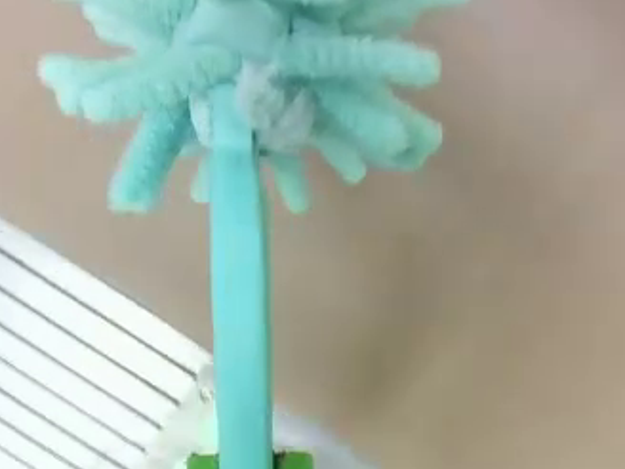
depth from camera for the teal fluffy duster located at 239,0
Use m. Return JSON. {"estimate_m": 0.108}
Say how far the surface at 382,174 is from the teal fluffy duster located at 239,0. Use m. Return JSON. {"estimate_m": 0.202}
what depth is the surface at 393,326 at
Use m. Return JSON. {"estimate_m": 0.329}
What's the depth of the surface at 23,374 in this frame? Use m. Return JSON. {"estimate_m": 0.518}
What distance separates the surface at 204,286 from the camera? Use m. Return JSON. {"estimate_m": 0.329}
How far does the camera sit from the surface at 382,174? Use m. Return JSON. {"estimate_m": 0.305}
